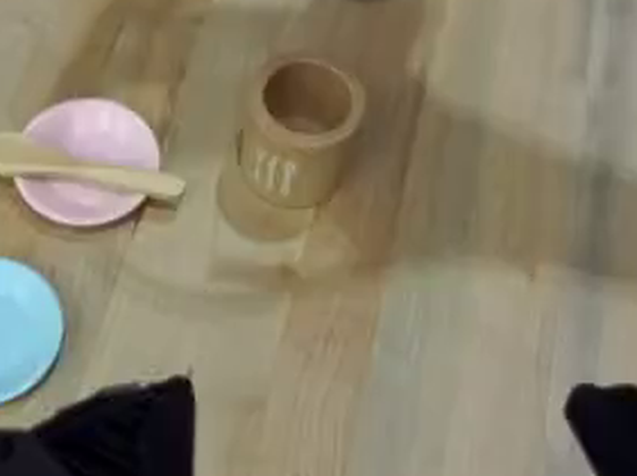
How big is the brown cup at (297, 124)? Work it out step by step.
Physical size ≈ 7.5 cm
Edges: (272, 203), (319, 61)
Size in pixels = √((319 − 272)² + (203 − 61)²) = 150 px
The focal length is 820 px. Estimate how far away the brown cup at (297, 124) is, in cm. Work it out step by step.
Depth = focal length × physical size ÷ size in pixels = 820 × 7.5 ÷ 150 = 41.0 cm
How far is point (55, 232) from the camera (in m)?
0.441
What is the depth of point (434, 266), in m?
0.439
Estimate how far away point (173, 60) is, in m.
0.484
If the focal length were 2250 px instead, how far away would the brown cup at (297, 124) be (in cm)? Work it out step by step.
Depth = focal length × physical size ÷ size in pixels = 2250 × 7.5 ÷ 150 = 112.5 cm
